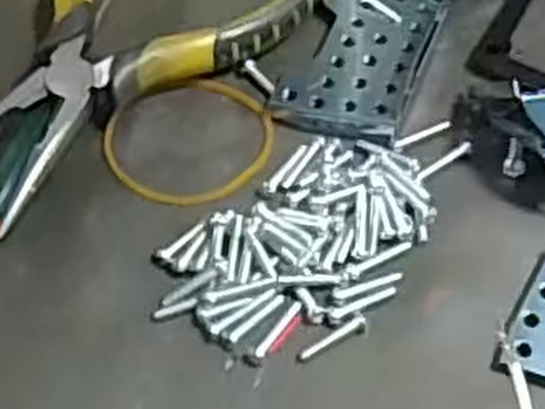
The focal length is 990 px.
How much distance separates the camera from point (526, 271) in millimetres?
311

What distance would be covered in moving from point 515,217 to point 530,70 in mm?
59

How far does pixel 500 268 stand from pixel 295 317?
0.067 meters

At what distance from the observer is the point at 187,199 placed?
0.331 meters

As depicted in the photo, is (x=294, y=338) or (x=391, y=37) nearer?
(x=294, y=338)

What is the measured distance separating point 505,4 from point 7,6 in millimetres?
189

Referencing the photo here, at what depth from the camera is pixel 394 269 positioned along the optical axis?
31.4 cm

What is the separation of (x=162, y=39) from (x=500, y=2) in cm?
12.9

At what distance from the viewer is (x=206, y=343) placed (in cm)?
30.5

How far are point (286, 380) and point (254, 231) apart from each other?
1.87 inches

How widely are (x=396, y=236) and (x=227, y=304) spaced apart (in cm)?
5.7

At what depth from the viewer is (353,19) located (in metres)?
0.358

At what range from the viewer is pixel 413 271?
31.4 cm

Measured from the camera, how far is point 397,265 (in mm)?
315

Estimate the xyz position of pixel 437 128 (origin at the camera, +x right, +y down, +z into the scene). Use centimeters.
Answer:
(5.7, -2.6, 33.9)

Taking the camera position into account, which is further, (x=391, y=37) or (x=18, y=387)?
(x=391, y=37)

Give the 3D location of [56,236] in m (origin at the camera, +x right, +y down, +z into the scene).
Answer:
(-0.069, 0.010, 0.327)

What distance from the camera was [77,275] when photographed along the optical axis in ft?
1.049

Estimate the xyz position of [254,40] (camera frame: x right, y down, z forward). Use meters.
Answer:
(-0.006, -0.058, 0.350)

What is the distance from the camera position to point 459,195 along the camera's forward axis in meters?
0.328

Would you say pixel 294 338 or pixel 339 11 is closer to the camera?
pixel 294 338
